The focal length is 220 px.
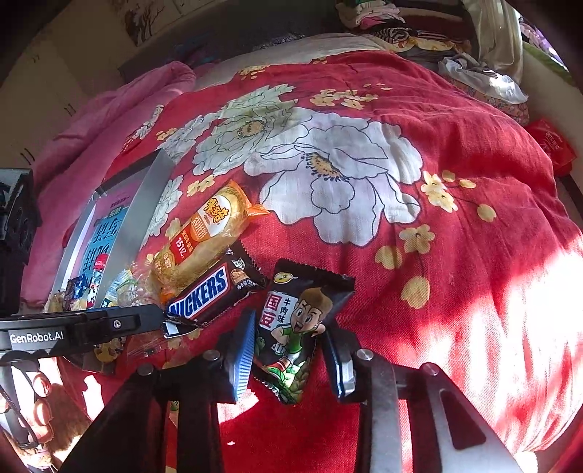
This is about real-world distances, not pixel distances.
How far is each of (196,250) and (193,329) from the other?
5.6 cm

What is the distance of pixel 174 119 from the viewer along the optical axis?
1.365ft

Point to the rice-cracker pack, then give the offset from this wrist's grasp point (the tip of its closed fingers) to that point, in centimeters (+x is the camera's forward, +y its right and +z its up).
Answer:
(204, 237), offset (0.9, -5.6, 4.8)

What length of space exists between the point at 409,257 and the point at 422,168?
84 mm

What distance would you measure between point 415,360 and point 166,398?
10.9cm

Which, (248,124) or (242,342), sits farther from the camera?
(248,124)

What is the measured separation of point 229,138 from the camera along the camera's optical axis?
9.82 inches

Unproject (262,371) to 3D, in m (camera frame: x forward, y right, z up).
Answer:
(0.092, -0.012, -0.053)

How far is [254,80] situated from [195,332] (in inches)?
20.30

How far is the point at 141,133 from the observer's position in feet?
1.481

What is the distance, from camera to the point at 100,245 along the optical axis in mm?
245

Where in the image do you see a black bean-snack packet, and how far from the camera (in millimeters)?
[295,328], 97 millimeters

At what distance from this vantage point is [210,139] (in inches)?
10.48

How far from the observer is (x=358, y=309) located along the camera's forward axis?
0.113m

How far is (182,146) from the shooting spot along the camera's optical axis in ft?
0.967

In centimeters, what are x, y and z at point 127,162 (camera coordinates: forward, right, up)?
(37.4, -36.2, 20.7)

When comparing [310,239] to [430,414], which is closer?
[430,414]

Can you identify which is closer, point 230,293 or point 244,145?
point 230,293

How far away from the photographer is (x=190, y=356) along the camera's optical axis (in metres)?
0.131
